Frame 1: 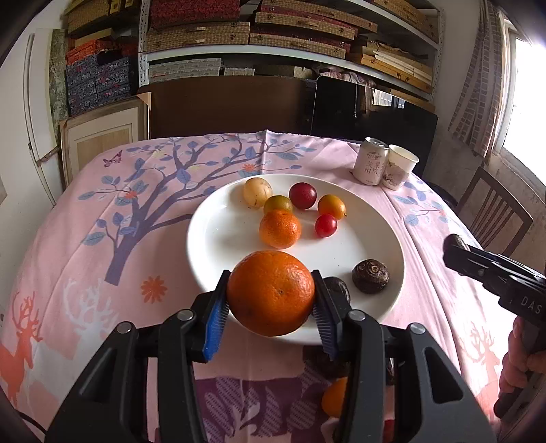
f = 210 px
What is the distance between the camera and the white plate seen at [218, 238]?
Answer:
247 mm
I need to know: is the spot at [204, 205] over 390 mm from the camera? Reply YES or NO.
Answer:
NO
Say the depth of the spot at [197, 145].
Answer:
449 mm
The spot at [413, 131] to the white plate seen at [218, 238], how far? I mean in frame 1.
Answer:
1452 mm
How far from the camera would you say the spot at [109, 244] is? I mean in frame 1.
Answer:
226 mm
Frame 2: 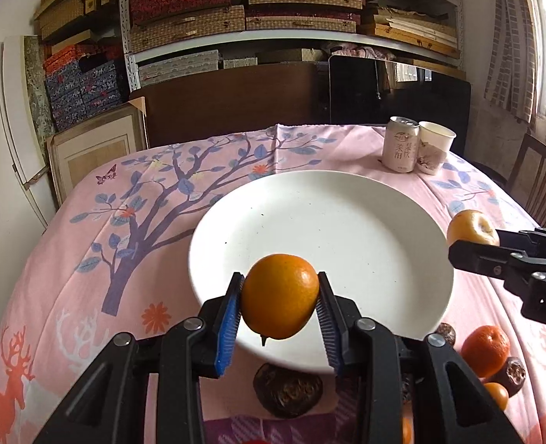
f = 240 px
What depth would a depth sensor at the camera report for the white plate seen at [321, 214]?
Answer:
288 mm
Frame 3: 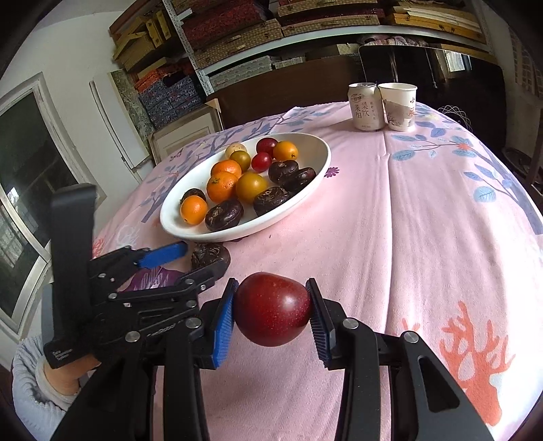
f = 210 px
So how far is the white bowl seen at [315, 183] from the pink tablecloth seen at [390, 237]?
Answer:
90 mm
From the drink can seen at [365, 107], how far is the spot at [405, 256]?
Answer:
290 mm
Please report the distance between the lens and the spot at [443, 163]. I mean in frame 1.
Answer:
1090 mm
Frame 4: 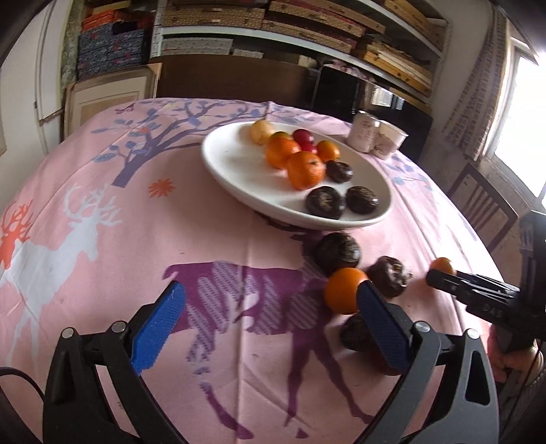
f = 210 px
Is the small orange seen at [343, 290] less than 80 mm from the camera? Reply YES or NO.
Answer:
NO
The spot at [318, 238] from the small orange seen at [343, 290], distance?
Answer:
78 mm
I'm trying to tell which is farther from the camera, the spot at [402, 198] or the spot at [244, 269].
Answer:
the spot at [402, 198]
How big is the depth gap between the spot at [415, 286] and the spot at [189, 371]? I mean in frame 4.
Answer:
85 mm
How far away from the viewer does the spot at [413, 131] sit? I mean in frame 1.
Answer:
1059 mm
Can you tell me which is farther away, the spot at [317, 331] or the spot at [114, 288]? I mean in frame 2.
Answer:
the spot at [114, 288]
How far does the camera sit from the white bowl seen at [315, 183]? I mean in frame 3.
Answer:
203 mm
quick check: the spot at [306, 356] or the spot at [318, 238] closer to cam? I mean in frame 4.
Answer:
the spot at [306, 356]
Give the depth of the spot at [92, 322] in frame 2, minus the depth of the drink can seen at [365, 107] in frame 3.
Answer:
-119 mm
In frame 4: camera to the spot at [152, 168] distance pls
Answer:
235 mm
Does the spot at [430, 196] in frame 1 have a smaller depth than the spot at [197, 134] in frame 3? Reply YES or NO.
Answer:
YES
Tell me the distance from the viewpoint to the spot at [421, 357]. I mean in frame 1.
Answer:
47 mm
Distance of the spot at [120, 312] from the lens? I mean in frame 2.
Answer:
194 mm
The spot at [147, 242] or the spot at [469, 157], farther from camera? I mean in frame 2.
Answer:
the spot at [469, 157]
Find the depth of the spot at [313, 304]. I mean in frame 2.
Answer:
102 mm
